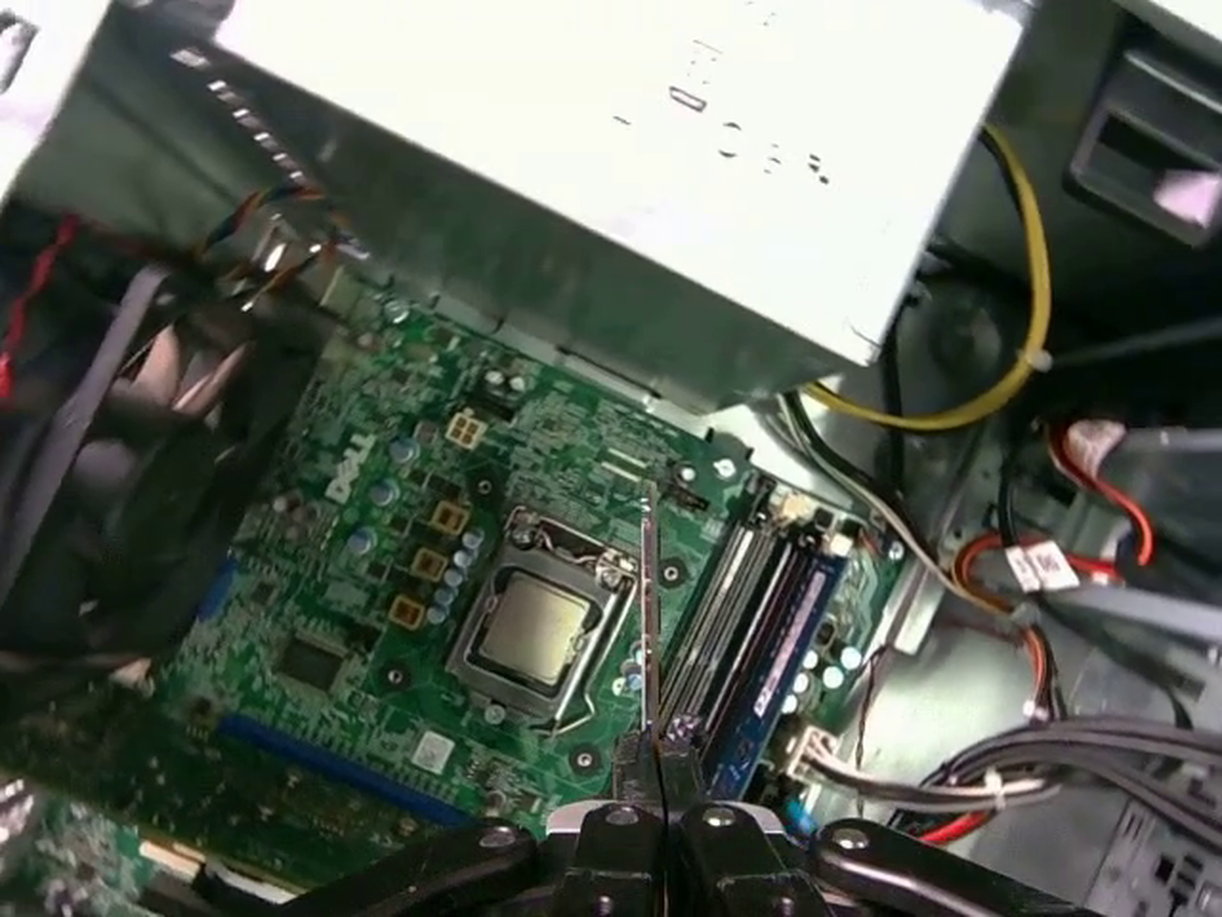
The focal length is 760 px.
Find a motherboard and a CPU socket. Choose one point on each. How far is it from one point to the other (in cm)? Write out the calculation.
Motherboard: at (409, 658), depth ≈ 27.3 cm
CPU socket: at (554, 600), depth ≈ 27.1 cm
Difference in the image plane ≈ 5.7 cm
Depth difference = 27.3 − 27.1 = 0.2 cm
Distance = √(difference in the image plane² + depth difference²) = √(5.7² + 0.2²) = 5.7 cm
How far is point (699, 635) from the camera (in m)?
0.278
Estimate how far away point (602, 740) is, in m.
0.277
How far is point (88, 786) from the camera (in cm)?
20.1
